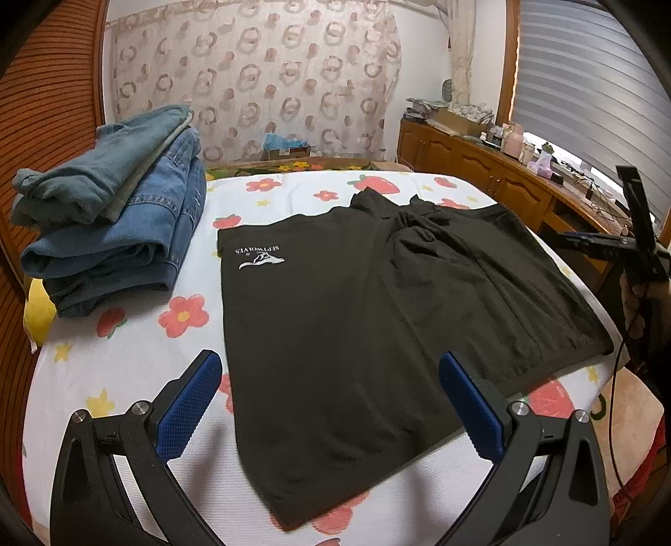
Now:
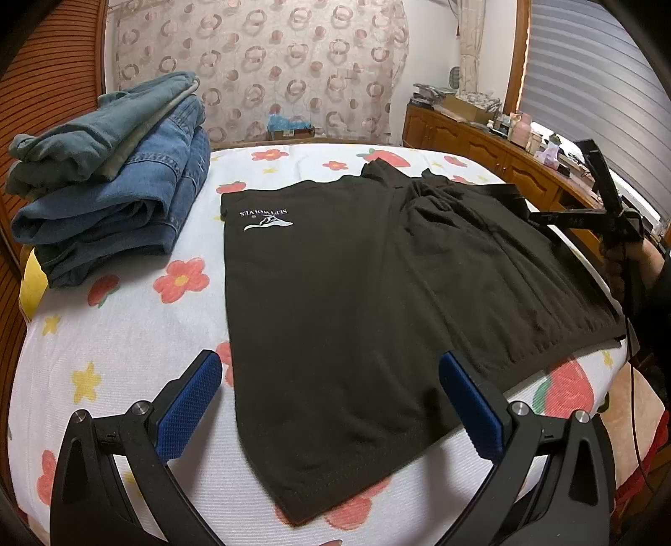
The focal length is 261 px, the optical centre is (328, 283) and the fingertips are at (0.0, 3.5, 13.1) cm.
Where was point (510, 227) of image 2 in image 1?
[496, 251]
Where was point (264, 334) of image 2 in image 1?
[259, 368]
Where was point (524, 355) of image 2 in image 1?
[499, 380]
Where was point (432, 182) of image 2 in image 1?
[419, 210]
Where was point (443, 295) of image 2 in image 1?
[423, 327]
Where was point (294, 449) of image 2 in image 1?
[284, 466]
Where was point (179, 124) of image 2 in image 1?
[175, 161]
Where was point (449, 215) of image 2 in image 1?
[433, 245]
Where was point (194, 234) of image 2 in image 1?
[194, 270]
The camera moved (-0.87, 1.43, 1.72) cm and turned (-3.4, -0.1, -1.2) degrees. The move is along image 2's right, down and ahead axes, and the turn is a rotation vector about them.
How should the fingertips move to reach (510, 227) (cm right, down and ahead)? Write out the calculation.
In image 1: (496, 251)
Lens distortion: too large to triangulate
Depth ~ 23.0 cm
Right of the camera ~ 20.0 cm
Down from the camera ~ -6.2 cm
From the fingertips = (right, down, depth) - fingertips = (20.0, -6.2, 23.0) - (0.0, 3.5, 13.1) = (20.0, -9.7, 9.9) cm
Between the fingers? no
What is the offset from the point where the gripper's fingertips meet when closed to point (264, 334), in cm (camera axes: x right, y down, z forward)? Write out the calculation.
In image 1: (259, 368)
Lens distortion: too large to triangulate
Depth ~ 13.5 cm
Right of the camera = (x - centre x) * depth / focal length = (264 - 328) * 13.5 / 261 = -3.3 cm
Down from the camera = (y - centre y) * depth / focal length = (334 - 283) * 13.5 / 261 = 2.6 cm
From the fingertips = (right, down, depth) - fingertips = (-3.3, 2.6, 13.5) - (0.0, 3.5, 13.1) = (-3.3, -0.9, 0.4) cm
Between the fingers? maybe
